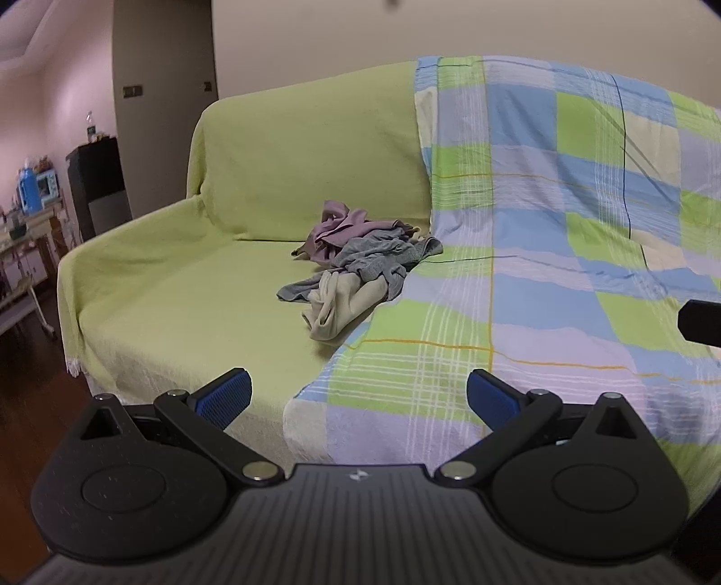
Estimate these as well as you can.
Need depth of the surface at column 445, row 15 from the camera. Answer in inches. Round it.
Roughly 31 in from the viewpoint.

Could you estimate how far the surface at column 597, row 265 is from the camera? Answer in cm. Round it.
About 50 cm from the camera.

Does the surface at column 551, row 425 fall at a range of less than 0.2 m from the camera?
yes

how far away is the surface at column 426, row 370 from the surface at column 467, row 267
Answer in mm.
~266 mm

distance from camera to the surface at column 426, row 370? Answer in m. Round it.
Estimated at 0.32 m.

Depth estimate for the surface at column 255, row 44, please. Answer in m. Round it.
Close to 1.08 m.

